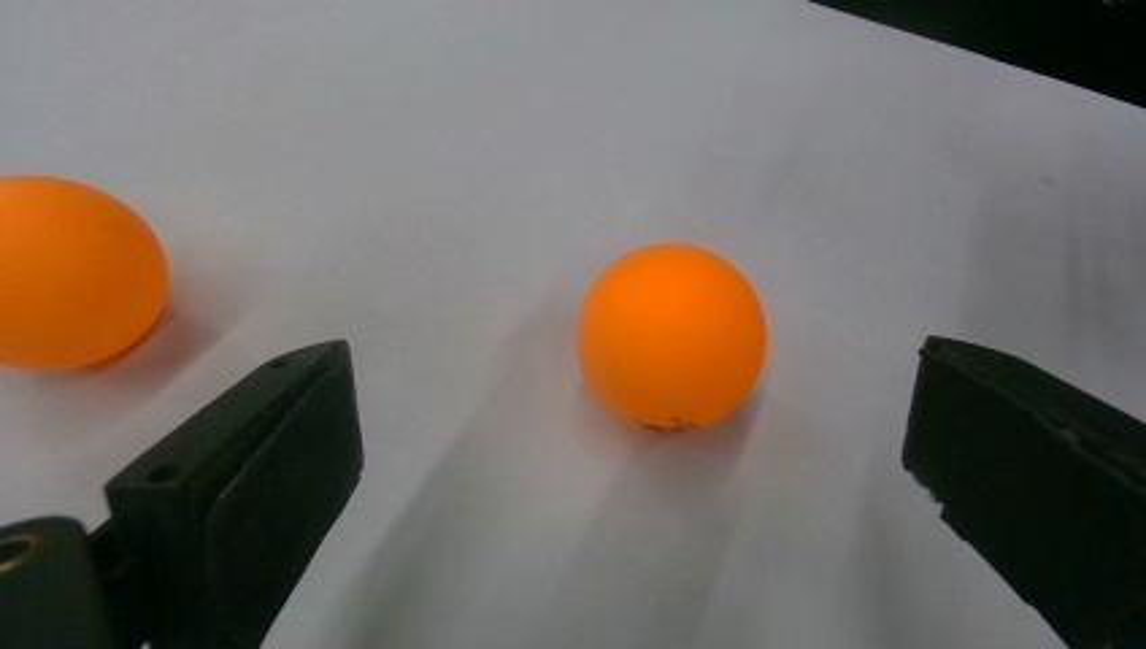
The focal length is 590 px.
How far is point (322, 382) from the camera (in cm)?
7.9
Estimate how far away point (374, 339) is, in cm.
14.5
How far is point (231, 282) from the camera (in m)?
0.151
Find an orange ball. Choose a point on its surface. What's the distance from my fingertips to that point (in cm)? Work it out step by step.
Where the fingertips would meet: at (623, 363), depth ≈ 11.4 cm
Orange ball: at (671, 320), depth ≈ 10.9 cm
Ahead = object depth - fingertip depth = 10.9 - 11.4 = -0.5 cm
Right of the fingertips ≈ 0.9 cm
Down from the fingertips ≈ -0.8 cm
Straight-line distance = √(ahead² + right² + down²) = √((-0.5)² + 0.9² + (-0.8)²) = 1.3 cm
